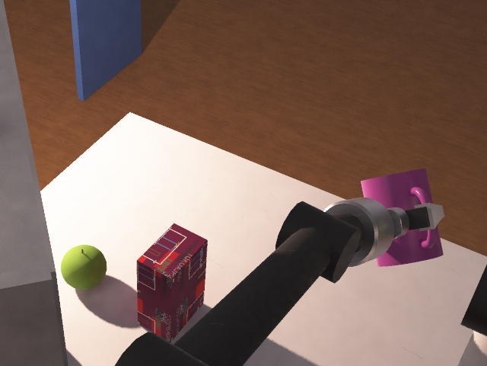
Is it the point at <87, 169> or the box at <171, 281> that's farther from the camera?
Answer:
The point at <87, 169>.
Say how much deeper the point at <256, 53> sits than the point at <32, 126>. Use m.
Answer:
0.53 meters.
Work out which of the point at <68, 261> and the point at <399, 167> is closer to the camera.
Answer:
The point at <68, 261>.
